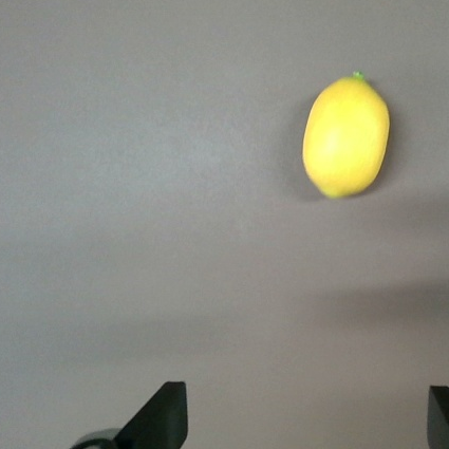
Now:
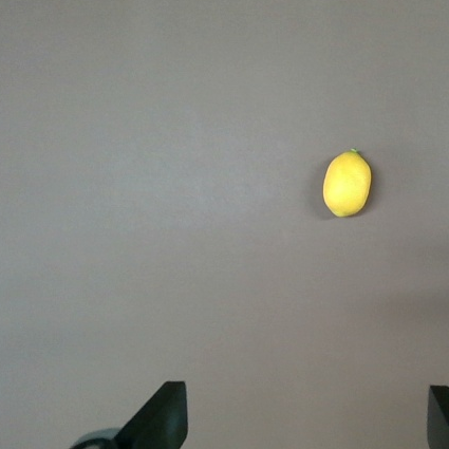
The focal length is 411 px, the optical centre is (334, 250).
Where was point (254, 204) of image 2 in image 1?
[188, 175]
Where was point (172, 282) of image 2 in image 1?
[62, 303]
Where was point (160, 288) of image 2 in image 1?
[43, 313]
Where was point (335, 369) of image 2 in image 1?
[327, 436]
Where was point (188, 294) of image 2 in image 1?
[89, 322]
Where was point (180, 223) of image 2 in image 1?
[66, 207]
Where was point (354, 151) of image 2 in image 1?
[359, 77]
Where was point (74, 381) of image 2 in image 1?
out of view
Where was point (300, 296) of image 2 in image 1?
[270, 326]
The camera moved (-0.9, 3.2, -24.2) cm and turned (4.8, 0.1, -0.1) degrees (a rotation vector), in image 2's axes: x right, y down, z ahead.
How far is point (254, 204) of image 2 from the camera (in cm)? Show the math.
Same point in image 1: (188, 175)
Lens distortion: small
Corrected for the turn = (188, 175) rotated by (-4.8, -0.1, 0.1) degrees = (189, 210)
Parallax in x = 189 - 254 = -65 px
Pixels from centre = 189 - 334 = -145 px
Depth = (focal length · move right - pixels from centre · move ahead) / parallax = (411 · (-0.9) - (-145) · (-24.2)) / (-65) = (-369.9 - 3509) / (-65) = -3878.9 / (-65) = 59.7 cm
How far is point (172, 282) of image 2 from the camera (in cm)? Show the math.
Same point in image 1: (62, 303)
Lens distortion: small
Corrected for the turn = (62, 303) rotated by (-4.8, -0.1, 0.1) degrees = (57, 338)
Parallax in x = 57 - 172 = -115 px
Pixels from centre = 57 - 334 = -277 px
Depth = (focal length · move right - pixels from centre · move ahead) / parallax = (411 · (-0.9) - (-277) · (-24.2)) / (-115) = (-369.9 - 6703.4) / (-115) = -7073.3 / (-115) = 61.5 cm
